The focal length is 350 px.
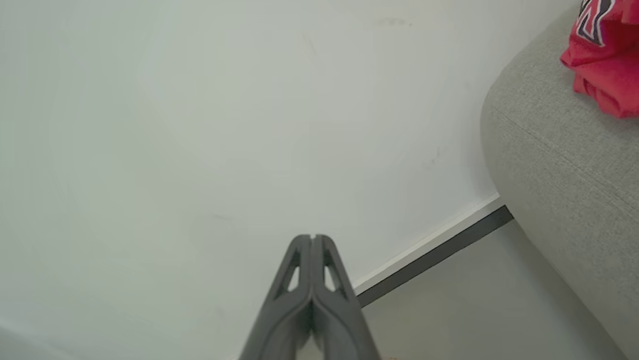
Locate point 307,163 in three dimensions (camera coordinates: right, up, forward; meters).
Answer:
(-0.025, 0.027, 0.608)

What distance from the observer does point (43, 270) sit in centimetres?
69.3

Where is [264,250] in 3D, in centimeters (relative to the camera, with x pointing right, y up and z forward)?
(-11.6, -14.3, 69.0)

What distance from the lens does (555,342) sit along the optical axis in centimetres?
47.1

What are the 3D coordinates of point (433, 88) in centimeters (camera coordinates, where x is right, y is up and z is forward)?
(17.4, 14.0, 55.8)

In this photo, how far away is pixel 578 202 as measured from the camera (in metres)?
0.263

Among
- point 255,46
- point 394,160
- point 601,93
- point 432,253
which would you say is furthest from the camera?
point 432,253

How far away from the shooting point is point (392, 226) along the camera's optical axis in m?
0.675

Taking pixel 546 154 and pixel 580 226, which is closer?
pixel 580 226

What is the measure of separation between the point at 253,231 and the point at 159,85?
0.972 feet

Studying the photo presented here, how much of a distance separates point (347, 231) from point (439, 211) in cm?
18.1

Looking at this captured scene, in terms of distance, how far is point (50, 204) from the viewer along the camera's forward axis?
624 millimetres

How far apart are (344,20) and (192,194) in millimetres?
382

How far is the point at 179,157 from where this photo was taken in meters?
0.593

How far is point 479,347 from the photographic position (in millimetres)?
539

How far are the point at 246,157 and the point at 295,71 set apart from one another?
162mm

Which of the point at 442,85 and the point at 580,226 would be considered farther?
the point at 442,85

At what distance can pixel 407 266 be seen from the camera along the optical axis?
71.6cm

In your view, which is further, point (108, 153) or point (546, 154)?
point (108, 153)

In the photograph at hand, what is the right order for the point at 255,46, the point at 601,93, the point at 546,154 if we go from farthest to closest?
1. the point at 255,46
2. the point at 546,154
3. the point at 601,93

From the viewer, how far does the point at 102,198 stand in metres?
0.623

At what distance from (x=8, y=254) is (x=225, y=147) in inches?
21.05

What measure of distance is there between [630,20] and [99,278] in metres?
0.883
